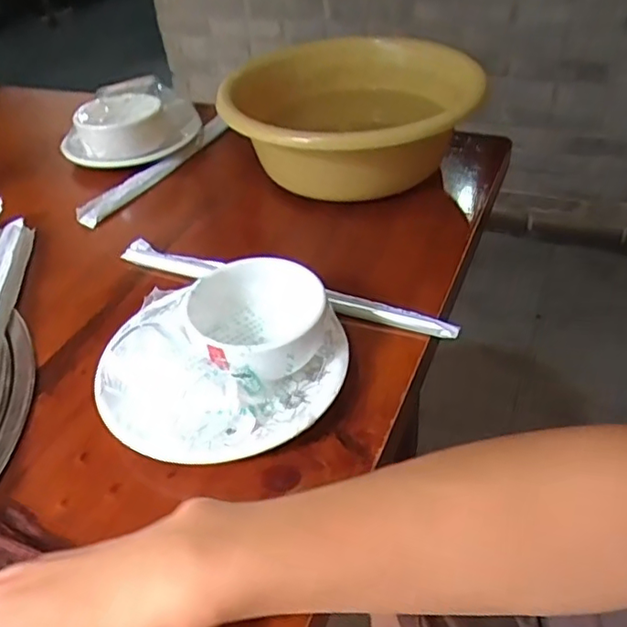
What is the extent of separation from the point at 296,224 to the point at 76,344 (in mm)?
221

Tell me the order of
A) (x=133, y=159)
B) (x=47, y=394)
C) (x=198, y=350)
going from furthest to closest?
1. (x=133, y=159)
2. (x=47, y=394)
3. (x=198, y=350)

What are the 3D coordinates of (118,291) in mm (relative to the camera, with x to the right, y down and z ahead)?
(-162, -19, 492)

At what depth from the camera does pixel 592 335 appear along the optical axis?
146.0cm

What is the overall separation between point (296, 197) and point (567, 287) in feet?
3.88

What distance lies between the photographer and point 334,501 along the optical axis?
0.26 metres

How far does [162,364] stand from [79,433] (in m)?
0.08

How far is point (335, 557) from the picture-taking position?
0.804 ft

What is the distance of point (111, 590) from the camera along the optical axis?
23.6 cm

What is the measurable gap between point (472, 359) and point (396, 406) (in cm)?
99.9

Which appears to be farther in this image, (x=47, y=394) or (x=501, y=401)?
(x=501, y=401)

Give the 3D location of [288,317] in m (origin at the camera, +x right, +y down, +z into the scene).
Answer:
(-0.016, 0.003, 0.369)

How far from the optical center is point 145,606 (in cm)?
23.3

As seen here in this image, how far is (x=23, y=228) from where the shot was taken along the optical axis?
0.54m

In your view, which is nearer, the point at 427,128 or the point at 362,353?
the point at 362,353

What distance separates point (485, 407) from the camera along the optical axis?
4.268ft

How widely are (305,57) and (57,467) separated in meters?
0.50

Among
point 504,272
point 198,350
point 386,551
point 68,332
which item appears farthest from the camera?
point 504,272

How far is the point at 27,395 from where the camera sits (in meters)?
0.40

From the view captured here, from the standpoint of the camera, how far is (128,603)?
234 mm

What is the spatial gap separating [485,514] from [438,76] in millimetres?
495

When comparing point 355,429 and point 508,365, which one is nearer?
point 355,429

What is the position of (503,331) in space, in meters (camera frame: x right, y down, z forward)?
(0.464, 0.044, 1.446)
